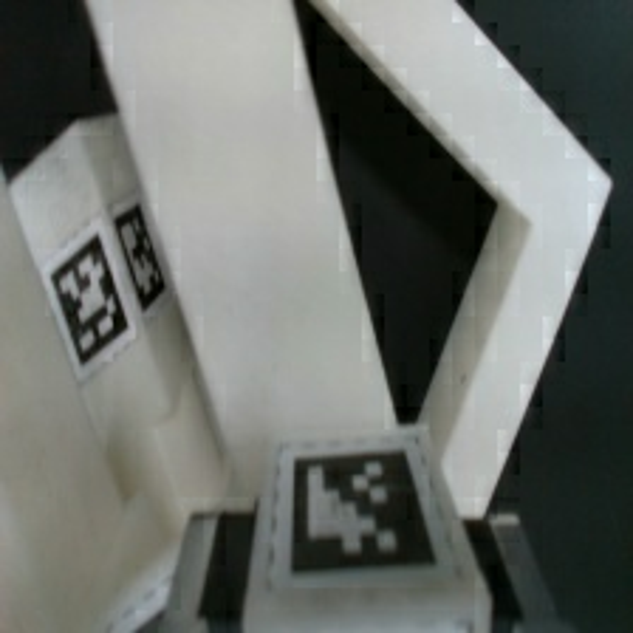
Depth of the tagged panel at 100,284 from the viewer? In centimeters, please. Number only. 13.1
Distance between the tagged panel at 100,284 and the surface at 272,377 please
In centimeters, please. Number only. 6.7
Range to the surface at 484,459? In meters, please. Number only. 0.161
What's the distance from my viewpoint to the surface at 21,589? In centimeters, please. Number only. 9.2
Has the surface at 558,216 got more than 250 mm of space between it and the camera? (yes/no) No.
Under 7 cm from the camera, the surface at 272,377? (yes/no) No.
